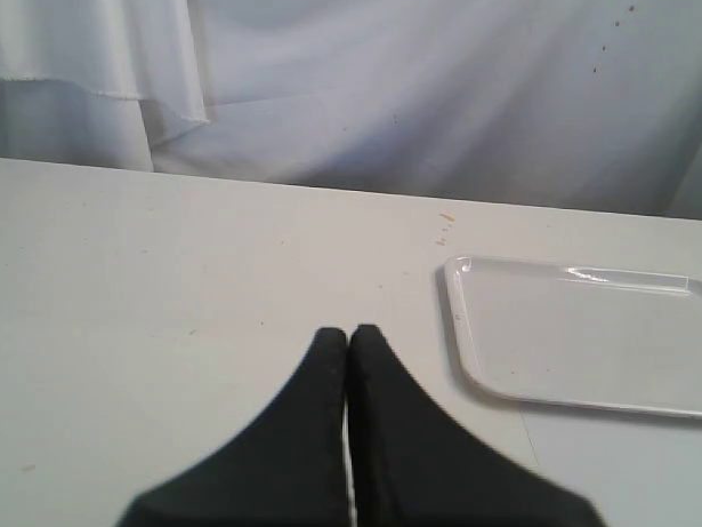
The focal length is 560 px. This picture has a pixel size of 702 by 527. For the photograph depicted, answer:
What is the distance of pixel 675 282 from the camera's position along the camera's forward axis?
568 millimetres

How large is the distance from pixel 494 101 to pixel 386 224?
0.337m

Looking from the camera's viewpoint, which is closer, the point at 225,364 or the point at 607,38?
the point at 225,364

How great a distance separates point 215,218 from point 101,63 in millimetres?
331

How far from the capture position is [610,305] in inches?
20.92

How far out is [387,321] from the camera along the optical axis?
1.592 ft

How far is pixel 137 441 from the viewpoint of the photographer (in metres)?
0.357

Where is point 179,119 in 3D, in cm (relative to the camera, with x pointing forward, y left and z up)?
(89.0, 27.4, 23.0)

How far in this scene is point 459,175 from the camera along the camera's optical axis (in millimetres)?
923

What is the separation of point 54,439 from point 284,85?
24.92 inches

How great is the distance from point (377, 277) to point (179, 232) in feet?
0.719

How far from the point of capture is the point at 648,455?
377 millimetres

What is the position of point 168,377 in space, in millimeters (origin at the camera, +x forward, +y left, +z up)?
(407, 131, -82)

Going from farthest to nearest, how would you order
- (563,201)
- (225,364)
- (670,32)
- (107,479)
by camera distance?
(563,201)
(670,32)
(225,364)
(107,479)

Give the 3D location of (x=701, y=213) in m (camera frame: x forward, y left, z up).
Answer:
(0.903, -0.554, 0.080)

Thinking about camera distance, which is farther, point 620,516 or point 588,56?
point 588,56

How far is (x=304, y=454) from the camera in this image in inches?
2.74

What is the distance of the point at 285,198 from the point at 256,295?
0.725 ft

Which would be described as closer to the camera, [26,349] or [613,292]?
[26,349]

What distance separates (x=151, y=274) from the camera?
0.523 meters

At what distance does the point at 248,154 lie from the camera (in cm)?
91.3

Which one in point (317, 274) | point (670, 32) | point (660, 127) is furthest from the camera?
point (660, 127)

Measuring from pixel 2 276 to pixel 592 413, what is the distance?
0.501 m
